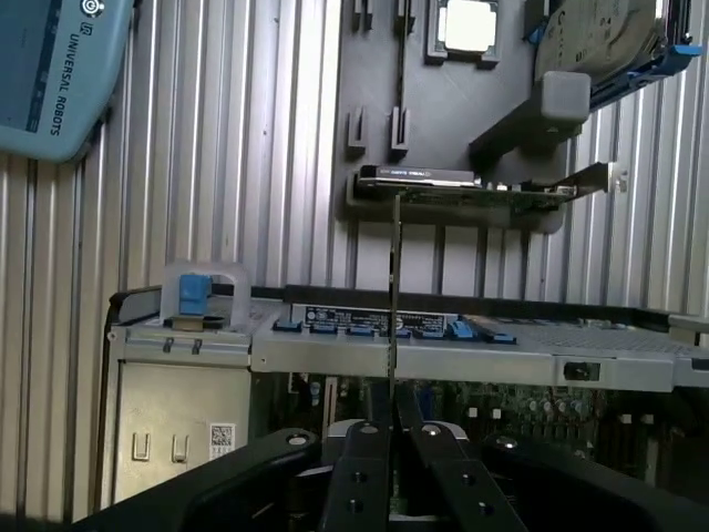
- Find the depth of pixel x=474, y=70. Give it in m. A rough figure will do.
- 0.38 meters.
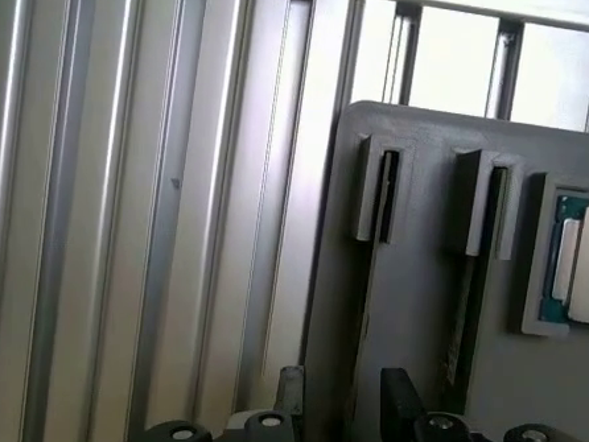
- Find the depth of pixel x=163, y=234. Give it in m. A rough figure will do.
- 0.20 meters.
